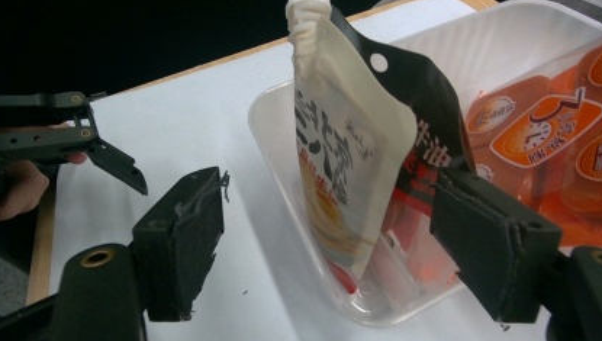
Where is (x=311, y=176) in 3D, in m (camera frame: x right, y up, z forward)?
(0.005, -0.003, 0.160)

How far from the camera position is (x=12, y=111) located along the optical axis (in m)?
0.181

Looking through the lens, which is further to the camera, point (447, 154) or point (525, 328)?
point (525, 328)

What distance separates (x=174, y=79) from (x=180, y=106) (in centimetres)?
5.1

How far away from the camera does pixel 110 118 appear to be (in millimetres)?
337

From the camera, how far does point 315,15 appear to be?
0.111m

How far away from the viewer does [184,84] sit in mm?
355

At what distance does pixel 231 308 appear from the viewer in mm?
216

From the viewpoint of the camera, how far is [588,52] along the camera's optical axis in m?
0.191

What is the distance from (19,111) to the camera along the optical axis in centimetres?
18.4

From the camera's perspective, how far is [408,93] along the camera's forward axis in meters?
0.118

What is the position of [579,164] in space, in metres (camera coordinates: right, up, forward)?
(0.134, 0.003, 0.150)

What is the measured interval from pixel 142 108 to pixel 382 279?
29.6cm

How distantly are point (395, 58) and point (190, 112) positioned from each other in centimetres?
26.1

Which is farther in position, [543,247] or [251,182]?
[251,182]

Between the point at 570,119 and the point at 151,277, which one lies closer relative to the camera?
the point at 151,277

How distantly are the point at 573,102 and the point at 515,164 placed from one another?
0.047m
